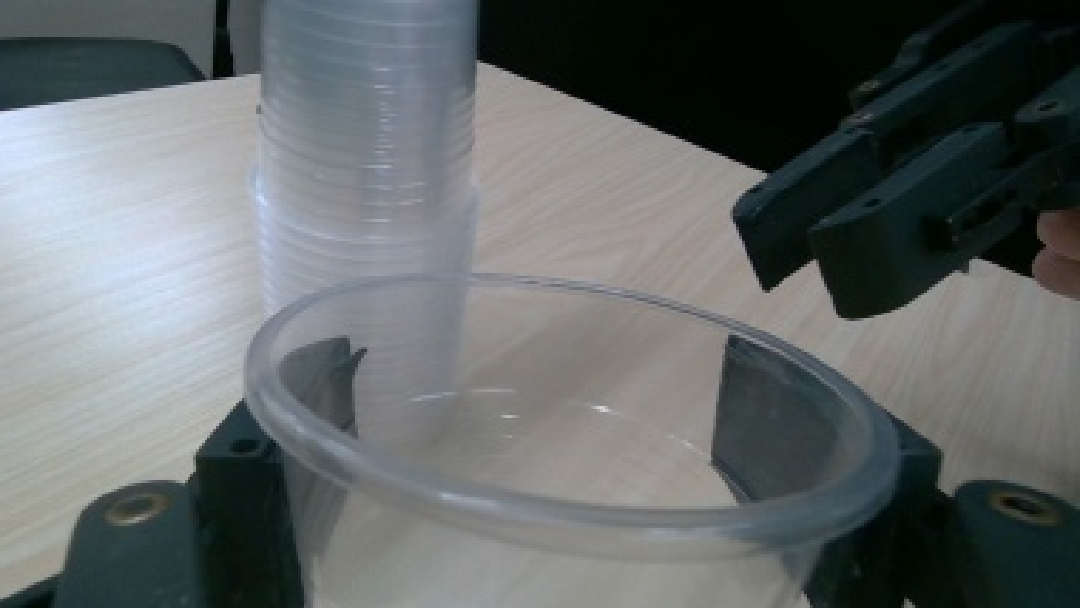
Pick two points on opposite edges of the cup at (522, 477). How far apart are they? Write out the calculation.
Actual size ~ 6.8 cm
Opposite edges: (288, 477), (893, 477)
Size in pixels = 893 - 288 = 605 px
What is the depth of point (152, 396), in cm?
23.4
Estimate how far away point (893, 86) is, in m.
0.169
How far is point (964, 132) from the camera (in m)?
0.123
